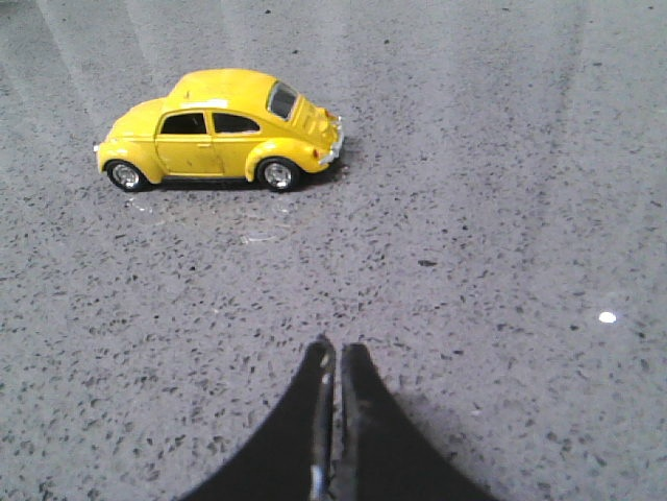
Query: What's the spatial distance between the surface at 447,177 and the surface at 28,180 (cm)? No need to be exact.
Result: 20 cm
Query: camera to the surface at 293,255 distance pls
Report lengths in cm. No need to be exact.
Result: 19 cm
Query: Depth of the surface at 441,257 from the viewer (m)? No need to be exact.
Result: 0.18 m
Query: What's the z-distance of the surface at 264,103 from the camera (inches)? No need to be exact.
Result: 8 in
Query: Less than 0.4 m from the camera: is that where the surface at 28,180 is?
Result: Yes
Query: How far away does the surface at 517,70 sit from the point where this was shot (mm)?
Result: 282 mm
